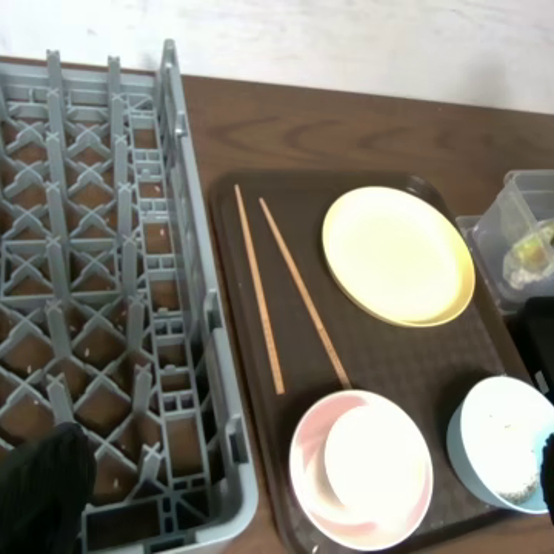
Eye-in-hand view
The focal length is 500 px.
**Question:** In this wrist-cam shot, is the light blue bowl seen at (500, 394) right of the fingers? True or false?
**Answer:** true

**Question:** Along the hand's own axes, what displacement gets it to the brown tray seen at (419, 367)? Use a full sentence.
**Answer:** Measured from the fingertips in the gripper frame, the brown tray seen at (419, 367) lies 11.1 cm right, 23.4 cm down and 34.8 cm forward.

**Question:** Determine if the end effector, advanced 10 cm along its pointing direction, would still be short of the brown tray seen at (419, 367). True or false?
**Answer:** true

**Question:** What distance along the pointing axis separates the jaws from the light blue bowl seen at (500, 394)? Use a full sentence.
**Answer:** For the fingertips to be even with the light blue bowl seen at (500, 394), the arm must advance 32.0 cm.

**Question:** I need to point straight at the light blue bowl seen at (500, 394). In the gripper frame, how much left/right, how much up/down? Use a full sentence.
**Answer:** In the gripper's frame, pointing the fingers straight at the light blue bowl seen at (500, 394) calls for a shift of 18.7 cm right and 24.6 cm down.

